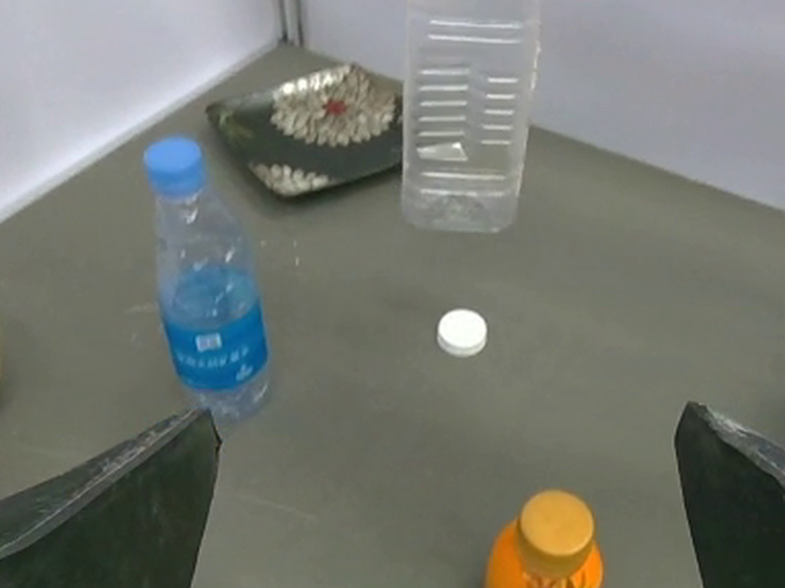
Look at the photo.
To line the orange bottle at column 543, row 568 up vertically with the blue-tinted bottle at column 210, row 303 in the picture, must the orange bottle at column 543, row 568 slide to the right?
no
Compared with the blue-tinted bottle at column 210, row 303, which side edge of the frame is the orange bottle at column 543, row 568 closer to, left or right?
right
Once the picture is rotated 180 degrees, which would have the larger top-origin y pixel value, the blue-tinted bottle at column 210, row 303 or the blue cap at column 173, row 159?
the blue cap
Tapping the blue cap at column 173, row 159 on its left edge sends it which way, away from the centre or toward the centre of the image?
toward the centre
